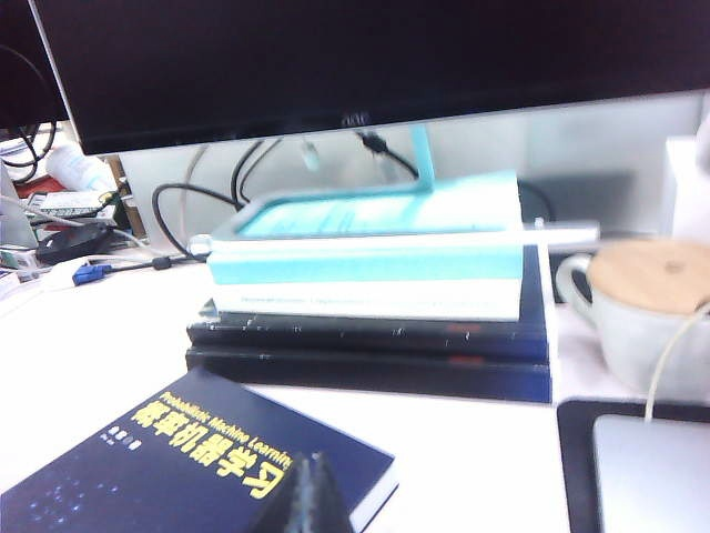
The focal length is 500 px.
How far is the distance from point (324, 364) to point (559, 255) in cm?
26.6

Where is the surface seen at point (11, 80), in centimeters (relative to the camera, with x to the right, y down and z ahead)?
(-55.2, -29.1, 79.4)

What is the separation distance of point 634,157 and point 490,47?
25.0 cm

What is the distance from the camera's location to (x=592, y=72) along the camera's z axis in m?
0.35

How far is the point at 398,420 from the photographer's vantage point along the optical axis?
1.158 feet

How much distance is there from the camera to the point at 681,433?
274 millimetres

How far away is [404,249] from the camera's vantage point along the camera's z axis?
14.93 inches

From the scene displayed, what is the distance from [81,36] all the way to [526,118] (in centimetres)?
42.0

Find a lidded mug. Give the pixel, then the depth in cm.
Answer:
[649, 315], 30.1 cm

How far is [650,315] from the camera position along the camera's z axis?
301 millimetres

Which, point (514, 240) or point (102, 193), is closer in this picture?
point (514, 240)

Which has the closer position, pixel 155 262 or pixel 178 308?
pixel 178 308

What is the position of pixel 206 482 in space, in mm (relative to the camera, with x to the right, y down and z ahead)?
(-92, 129, 301)

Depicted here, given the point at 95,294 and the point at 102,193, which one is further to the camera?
the point at 102,193

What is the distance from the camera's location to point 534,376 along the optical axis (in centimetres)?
34.3

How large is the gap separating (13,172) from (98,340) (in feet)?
1.63

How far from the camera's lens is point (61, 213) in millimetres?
759

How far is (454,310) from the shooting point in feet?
1.22
